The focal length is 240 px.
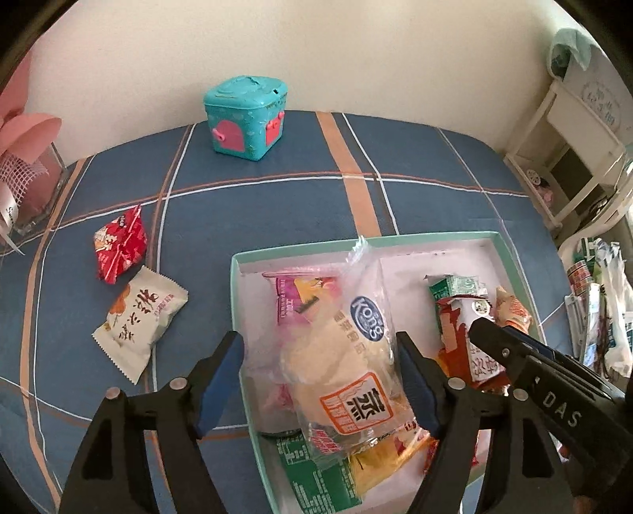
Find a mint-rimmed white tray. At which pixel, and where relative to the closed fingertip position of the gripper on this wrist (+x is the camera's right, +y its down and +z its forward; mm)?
[435, 237], offset (118, -68, 85)

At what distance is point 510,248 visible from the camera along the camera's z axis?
26.2cm

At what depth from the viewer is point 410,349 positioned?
0.321 ft

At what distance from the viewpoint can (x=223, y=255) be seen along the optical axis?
20.2cm

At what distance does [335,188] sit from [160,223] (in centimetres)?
18.7

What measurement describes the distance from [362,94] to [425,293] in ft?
1.049

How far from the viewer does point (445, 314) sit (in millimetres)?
168

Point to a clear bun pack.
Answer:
(348, 356)

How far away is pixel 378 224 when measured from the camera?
237 millimetres

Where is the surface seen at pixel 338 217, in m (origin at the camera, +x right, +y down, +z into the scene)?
(0.023, -0.053, 0.233)

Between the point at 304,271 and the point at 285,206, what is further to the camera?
the point at 285,206

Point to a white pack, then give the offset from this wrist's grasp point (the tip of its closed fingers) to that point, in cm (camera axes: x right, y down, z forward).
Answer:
(139, 320), offset (-13.8, 0.4, 2.2)

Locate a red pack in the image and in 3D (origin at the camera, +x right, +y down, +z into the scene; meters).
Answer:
(119, 247), at (-0.160, -0.020, 0.151)

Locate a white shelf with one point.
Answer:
(570, 158)

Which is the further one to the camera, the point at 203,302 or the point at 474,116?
the point at 474,116

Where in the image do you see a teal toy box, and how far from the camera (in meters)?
(245, 115), 0.200 meters

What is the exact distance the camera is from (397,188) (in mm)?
263

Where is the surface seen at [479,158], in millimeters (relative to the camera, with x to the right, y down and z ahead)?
(317, -218, 354)

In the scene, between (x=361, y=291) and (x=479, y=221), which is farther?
(x=479, y=221)

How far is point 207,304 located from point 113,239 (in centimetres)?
10.3

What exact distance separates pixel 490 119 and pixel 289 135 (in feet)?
1.470

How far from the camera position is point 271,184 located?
0.242 meters

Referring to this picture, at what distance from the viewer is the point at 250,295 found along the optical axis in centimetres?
18.8
